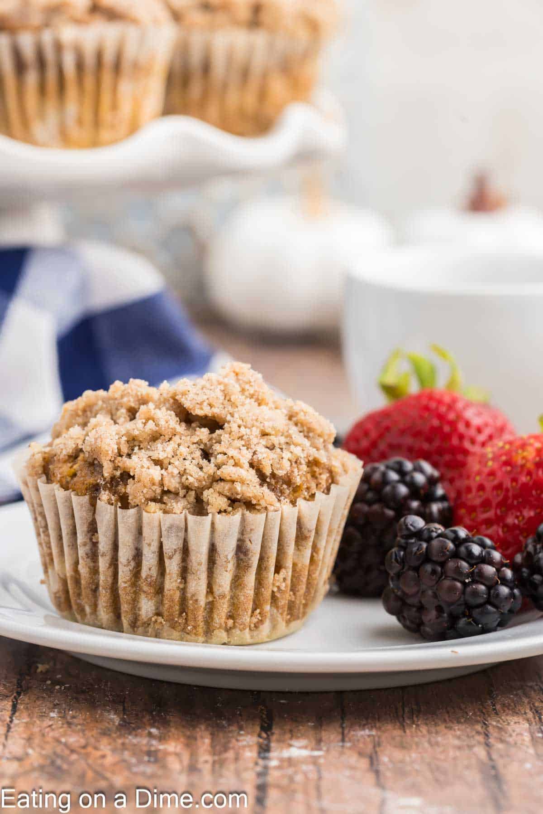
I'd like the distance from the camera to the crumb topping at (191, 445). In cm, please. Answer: 31.3cm
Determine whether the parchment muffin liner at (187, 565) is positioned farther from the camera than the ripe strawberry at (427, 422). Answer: no
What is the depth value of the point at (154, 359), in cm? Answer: 52.5cm
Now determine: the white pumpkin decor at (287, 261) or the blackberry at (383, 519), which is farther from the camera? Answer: the white pumpkin decor
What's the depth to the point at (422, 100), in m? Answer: 0.828m
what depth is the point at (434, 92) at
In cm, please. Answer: 82.5cm
